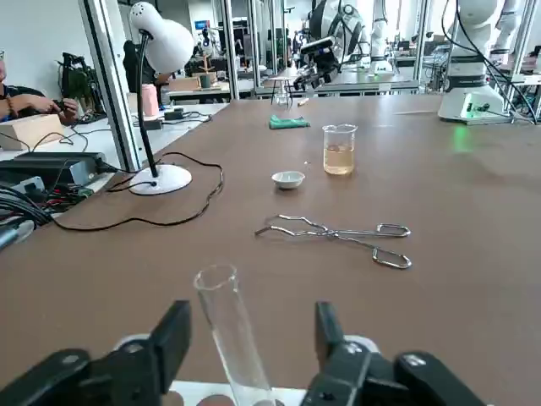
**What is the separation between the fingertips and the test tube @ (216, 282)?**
That's about 35 mm.

